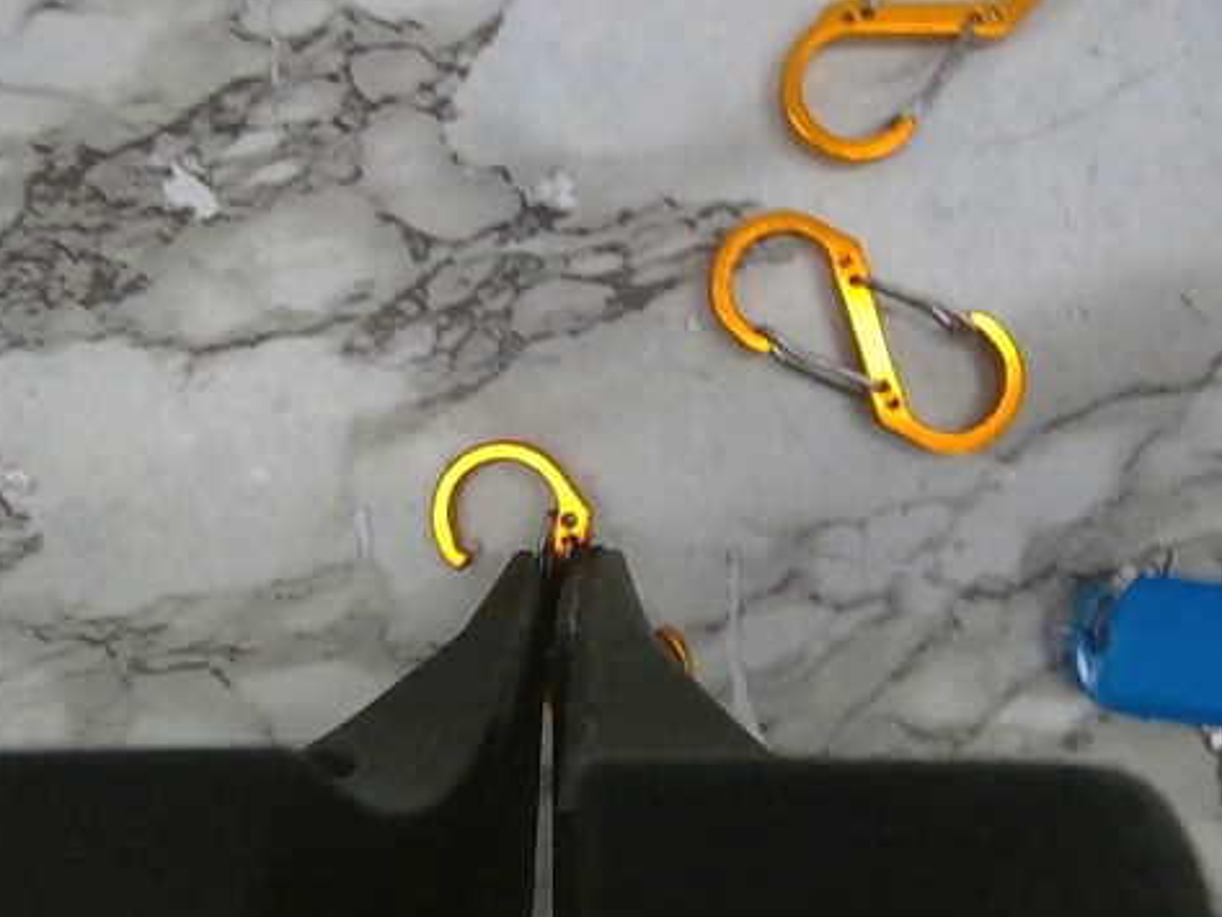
(1) If the glossy blue-tagged key located at 1166,647 were nudged slightly to the right in the image, would the gap between it and the orange clip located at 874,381 in the photo shrink?
Solution: no
(2) Approaching the orange clip to sweep it apart from the glossy blue-tagged key located at 1166,647: come at it from the right or left, in camera terms?
Solution: right
(3) In image coordinates where y increases downward, which object has the smaller y value: the orange clip or the glossy blue-tagged key located at 1166,647?
Solution: the orange clip
(4) Discarding the one that sits higher in the picture, which of the glossy blue-tagged key located at 1166,647 or the orange clip is kept?
Solution: the glossy blue-tagged key
